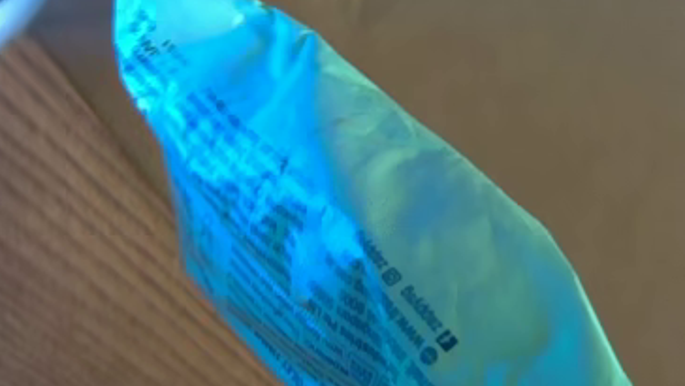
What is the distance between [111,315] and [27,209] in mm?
55

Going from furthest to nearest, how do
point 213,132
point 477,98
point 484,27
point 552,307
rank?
1. point 477,98
2. point 484,27
3. point 213,132
4. point 552,307

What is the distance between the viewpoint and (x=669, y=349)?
0.309 metres

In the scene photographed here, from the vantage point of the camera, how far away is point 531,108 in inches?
8.60

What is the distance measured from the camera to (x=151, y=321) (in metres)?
0.273

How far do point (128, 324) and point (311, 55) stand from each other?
0.660 ft

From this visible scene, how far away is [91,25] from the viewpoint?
0.234 metres

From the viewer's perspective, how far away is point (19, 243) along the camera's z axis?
0.219 meters

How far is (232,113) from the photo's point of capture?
9.3 centimetres

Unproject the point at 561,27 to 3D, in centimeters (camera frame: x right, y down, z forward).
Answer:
(7.1, -5.4, 19.2)

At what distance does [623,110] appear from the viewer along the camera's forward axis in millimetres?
208

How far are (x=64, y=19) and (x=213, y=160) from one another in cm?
16.8

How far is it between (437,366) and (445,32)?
0.153 meters

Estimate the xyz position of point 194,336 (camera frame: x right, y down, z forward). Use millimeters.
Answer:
(-68, 68, 298)

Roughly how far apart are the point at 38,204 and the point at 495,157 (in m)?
0.168

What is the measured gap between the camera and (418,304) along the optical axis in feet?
0.251

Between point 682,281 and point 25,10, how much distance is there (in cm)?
27.1

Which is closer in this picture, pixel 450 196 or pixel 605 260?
pixel 450 196

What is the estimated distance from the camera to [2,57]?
0.216m

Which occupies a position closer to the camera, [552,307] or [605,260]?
[552,307]

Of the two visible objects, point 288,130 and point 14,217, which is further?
point 14,217

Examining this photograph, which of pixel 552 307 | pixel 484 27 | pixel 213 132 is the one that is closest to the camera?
pixel 552 307

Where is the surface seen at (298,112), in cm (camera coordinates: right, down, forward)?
(-0.6, -1.2, 9.0)
